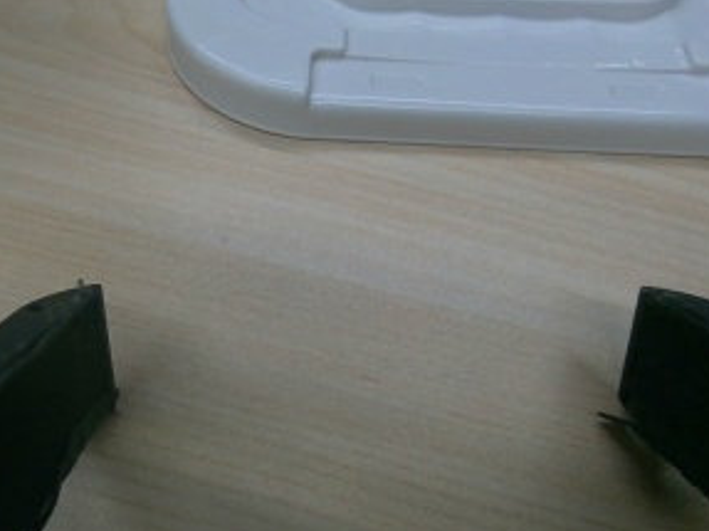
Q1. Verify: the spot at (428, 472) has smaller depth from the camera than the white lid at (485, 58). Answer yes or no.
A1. Yes

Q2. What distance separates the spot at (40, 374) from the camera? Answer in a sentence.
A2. From where the picture was taken, the spot at (40, 374) is about 6.0cm away.

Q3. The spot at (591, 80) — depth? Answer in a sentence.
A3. The range from the camera to the spot at (591, 80) is 12.3cm.

